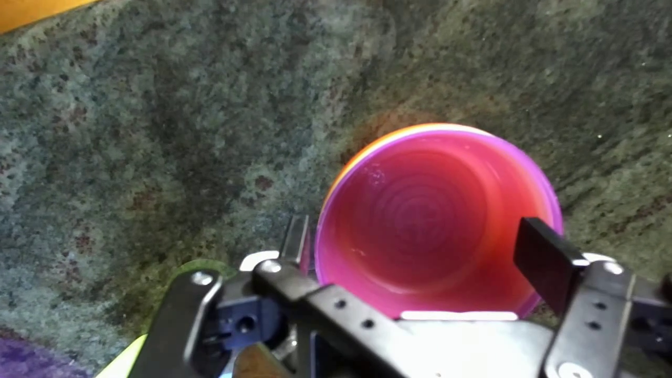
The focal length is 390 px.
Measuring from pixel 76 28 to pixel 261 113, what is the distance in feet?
0.363

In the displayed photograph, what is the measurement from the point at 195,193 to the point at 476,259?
0.175m

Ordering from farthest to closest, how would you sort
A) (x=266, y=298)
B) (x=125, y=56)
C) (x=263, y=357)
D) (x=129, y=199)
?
1. (x=263, y=357)
2. (x=129, y=199)
3. (x=125, y=56)
4. (x=266, y=298)

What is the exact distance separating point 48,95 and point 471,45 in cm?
24.5

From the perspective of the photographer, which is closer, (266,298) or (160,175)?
(266,298)

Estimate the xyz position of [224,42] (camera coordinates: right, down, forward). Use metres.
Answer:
(-0.065, -0.083, 0.217)

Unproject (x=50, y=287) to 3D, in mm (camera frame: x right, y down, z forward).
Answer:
(-192, 64, 257)

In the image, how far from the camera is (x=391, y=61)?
0.221 m

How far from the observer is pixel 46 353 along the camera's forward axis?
0.271 metres

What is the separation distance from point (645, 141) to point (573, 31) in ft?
0.273

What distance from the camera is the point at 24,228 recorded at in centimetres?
24.5

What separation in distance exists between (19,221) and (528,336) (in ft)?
0.955

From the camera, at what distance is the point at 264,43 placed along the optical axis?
218 mm

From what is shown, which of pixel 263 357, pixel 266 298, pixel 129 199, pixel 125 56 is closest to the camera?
pixel 266 298

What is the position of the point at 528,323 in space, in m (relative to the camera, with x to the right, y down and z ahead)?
(0.047, 0.033, 0.095)

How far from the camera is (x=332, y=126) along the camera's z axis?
0.230 m

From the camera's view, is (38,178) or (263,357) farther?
(263,357)

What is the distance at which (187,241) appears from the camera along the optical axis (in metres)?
0.249

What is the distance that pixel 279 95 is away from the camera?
225mm

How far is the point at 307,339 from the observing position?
9.5cm

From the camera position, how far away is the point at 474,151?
0.663 feet

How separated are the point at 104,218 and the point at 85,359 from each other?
0.111m

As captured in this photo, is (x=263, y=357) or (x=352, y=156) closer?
(x=352, y=156)
